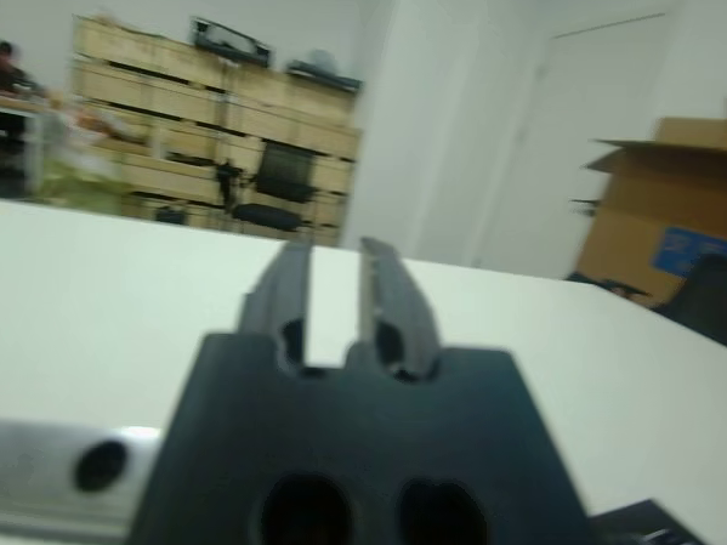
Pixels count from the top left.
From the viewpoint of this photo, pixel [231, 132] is 207 cm away.
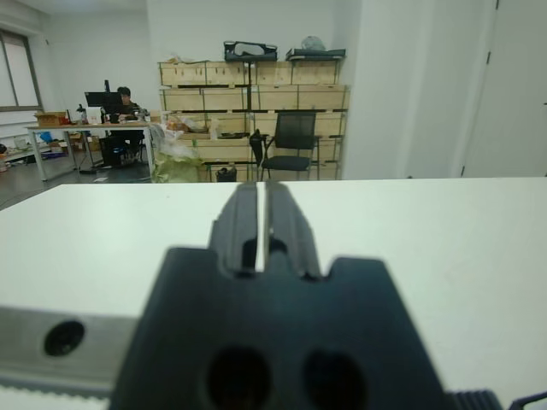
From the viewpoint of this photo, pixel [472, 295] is 24 cm away.
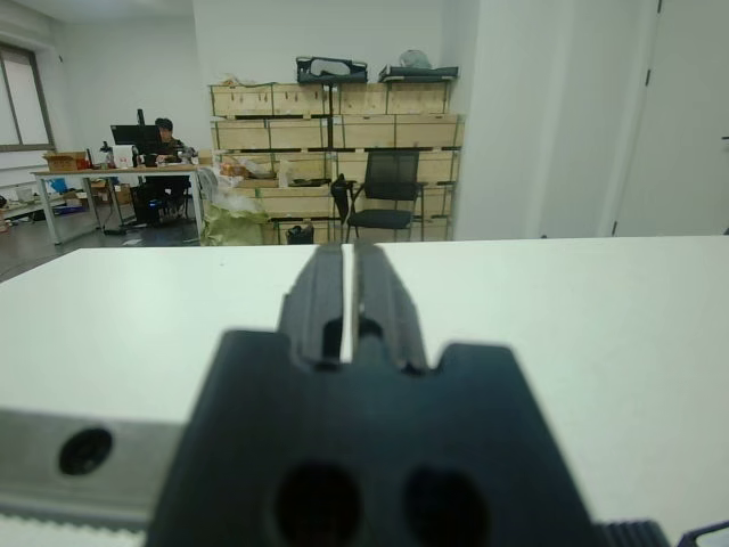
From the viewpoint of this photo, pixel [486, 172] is 212 cm away.
